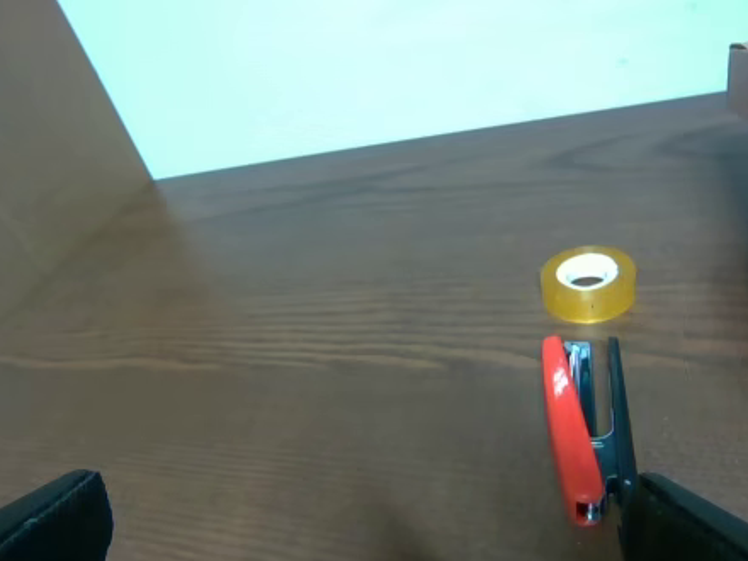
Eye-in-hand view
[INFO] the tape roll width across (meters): 0.05
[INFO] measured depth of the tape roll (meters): 0.34
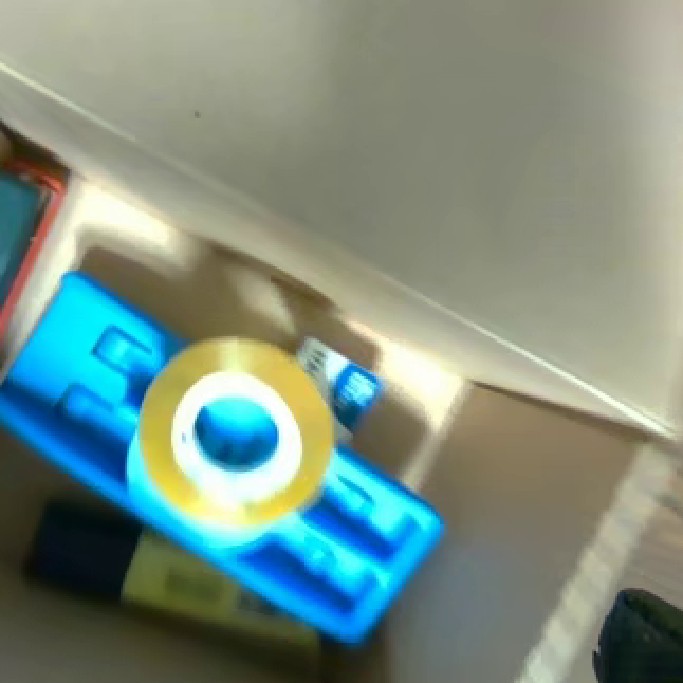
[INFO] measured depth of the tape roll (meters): 0.20
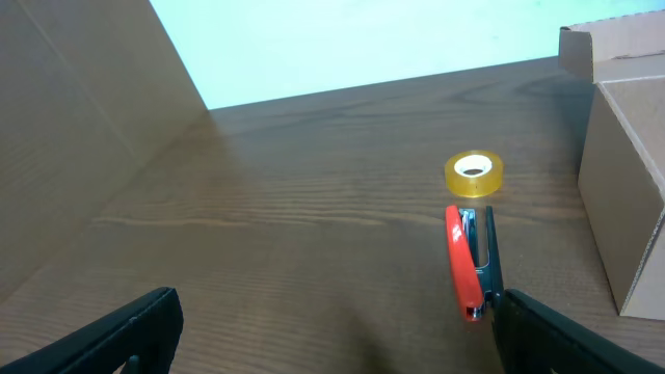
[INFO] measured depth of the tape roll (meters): 0.34
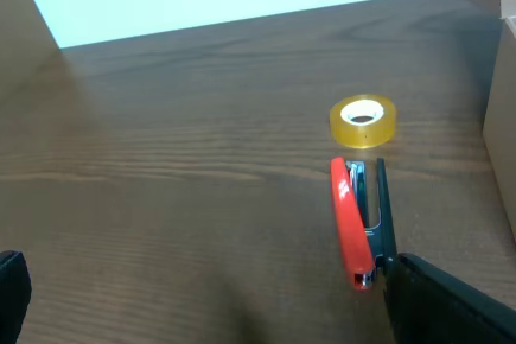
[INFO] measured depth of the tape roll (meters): 0.34
